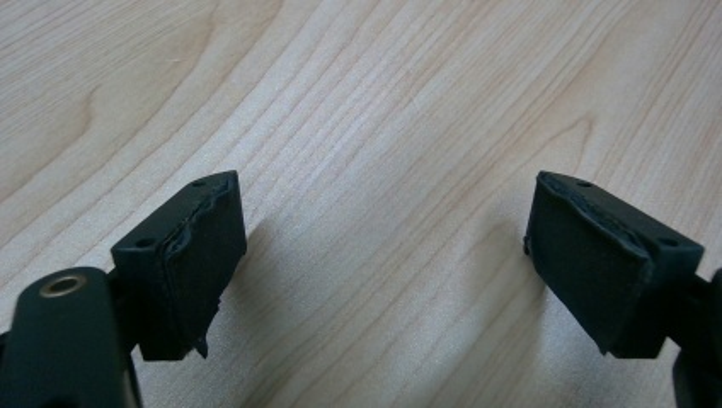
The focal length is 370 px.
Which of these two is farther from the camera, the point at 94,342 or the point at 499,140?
the point at 499,140

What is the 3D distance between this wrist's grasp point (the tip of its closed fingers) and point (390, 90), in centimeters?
4.3

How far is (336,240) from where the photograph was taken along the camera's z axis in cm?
10.4

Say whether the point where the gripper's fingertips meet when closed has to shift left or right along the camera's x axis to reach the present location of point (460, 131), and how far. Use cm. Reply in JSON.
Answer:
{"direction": "right", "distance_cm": 2.2}

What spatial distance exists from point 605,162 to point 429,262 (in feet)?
0.214

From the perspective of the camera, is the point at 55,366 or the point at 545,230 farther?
the point at 545,230

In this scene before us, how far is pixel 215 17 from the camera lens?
5.46 inches

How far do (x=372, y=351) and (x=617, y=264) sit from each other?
0.189 ft

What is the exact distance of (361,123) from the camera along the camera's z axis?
0.393ft

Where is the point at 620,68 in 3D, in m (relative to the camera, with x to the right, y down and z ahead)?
(0.091, -0.048, 0.129)

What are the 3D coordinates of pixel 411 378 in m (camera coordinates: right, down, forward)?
(0.012, 0.043, 0.090)

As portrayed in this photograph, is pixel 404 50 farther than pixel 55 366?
Yes

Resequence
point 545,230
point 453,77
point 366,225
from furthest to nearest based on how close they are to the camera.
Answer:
1. point 453,77
2. point 366,225
3. point 545,230

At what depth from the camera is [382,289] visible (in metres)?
0.098

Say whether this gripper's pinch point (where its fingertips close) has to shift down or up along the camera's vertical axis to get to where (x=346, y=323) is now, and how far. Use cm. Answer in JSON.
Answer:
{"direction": "down", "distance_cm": 2.9}

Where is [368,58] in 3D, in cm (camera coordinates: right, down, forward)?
(0.3, -5.2, 13.1)

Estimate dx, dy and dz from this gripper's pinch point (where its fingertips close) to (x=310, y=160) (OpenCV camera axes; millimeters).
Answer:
(-25, -15, 3)

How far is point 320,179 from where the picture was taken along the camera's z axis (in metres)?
0.112

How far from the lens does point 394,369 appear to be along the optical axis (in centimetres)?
9.1

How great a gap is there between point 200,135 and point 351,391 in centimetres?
8.8

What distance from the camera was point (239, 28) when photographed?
0.137 meters

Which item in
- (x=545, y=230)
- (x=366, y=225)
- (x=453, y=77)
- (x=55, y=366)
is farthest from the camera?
(x=453, y=77)

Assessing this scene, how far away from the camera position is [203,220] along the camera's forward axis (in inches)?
3.01

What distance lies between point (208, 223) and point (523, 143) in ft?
0.312

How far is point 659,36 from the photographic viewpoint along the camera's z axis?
135mm

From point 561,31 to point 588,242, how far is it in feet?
0.342

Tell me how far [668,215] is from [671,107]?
0.041 m
